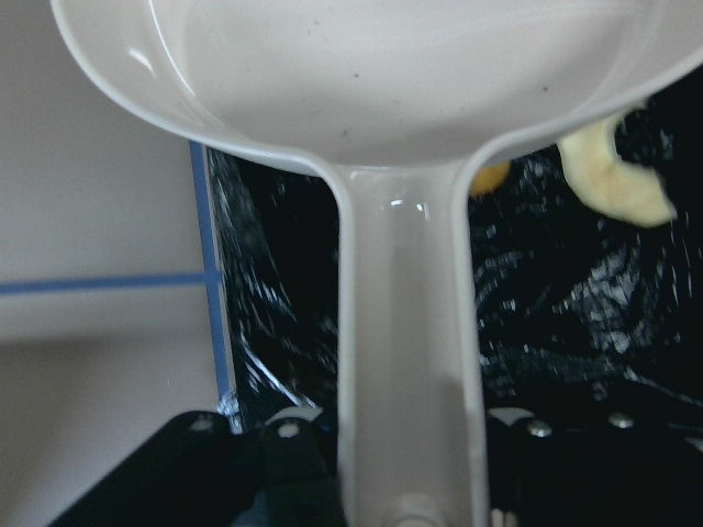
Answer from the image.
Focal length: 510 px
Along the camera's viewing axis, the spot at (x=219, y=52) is 19.6 centimetres out.
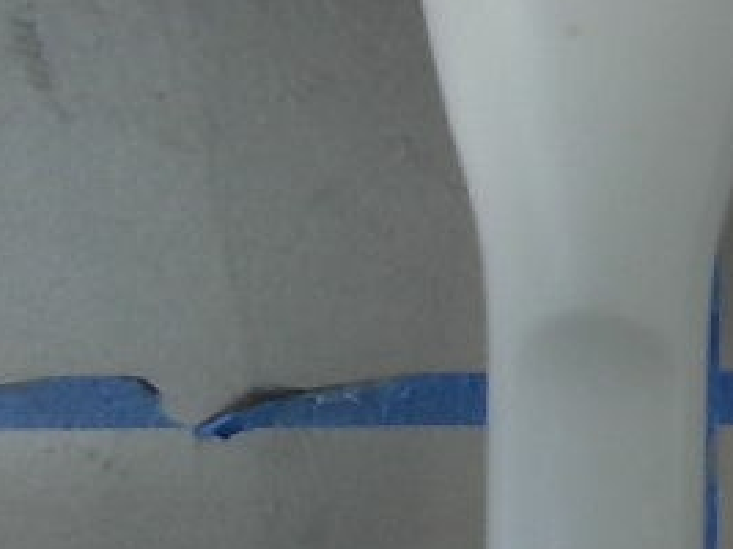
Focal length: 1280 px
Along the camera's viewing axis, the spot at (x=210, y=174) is 19.2 centimetres out.
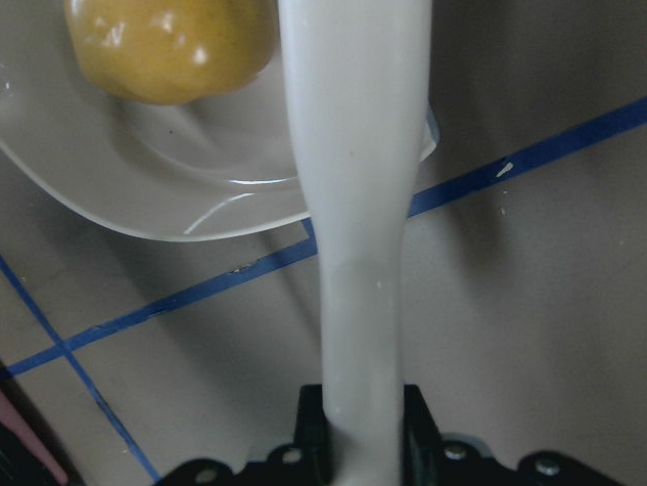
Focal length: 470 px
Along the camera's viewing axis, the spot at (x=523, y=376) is 24.5 centimetres out.
